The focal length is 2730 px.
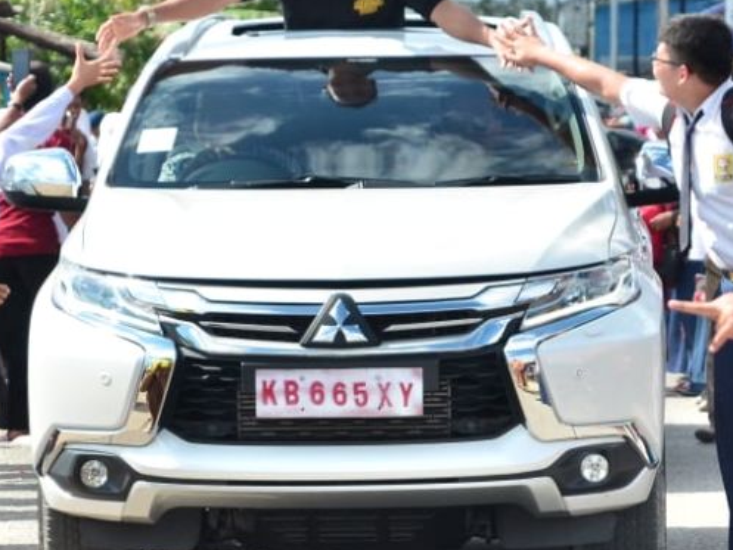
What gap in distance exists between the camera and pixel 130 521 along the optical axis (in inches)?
357

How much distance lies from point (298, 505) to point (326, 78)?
6.46ft

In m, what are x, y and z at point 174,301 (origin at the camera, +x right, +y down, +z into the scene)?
(-0.63, 0.09, 8.96)

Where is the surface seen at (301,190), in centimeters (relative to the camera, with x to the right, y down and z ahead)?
(-23, -29, 959)

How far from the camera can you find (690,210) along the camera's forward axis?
9919 mm

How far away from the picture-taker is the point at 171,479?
29.3ft

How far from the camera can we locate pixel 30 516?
12.8 metres

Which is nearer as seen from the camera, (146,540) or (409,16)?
(146,540)

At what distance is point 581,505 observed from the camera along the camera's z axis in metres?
8.99

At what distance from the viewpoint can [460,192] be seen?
9523mm

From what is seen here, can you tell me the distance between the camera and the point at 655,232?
1688 centimetres

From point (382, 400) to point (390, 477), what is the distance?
0.82 ft

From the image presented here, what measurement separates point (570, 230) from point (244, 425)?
130 centimetres

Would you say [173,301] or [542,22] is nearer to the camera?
[173,301]

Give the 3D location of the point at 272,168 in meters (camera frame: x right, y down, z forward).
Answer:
(-0.34, -0.38, 9.78)

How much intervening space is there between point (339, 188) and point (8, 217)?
11.6 feet

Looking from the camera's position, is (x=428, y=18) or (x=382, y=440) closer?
(x=382, y=440)

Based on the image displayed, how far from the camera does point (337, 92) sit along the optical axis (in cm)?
1012

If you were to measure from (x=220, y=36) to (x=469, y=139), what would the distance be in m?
1.43

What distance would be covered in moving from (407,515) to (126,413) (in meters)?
0.99

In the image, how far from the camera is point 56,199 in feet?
31.7
